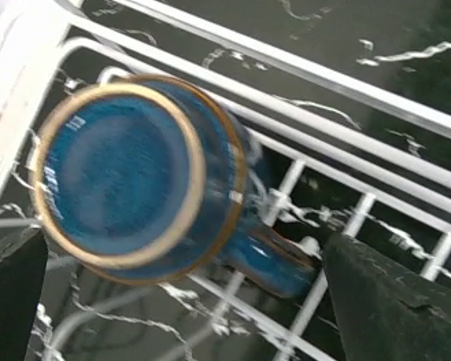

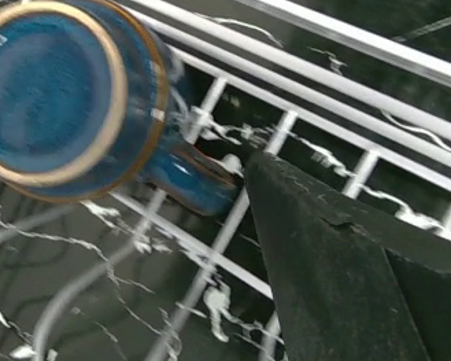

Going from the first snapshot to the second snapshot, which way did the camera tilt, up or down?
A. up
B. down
B

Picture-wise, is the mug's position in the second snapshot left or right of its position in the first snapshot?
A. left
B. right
A

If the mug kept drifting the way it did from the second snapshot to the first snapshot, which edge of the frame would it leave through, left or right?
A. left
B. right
B

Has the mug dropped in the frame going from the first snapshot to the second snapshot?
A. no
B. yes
A

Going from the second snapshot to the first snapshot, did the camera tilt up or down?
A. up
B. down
A

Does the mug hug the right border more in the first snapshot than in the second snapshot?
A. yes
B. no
A

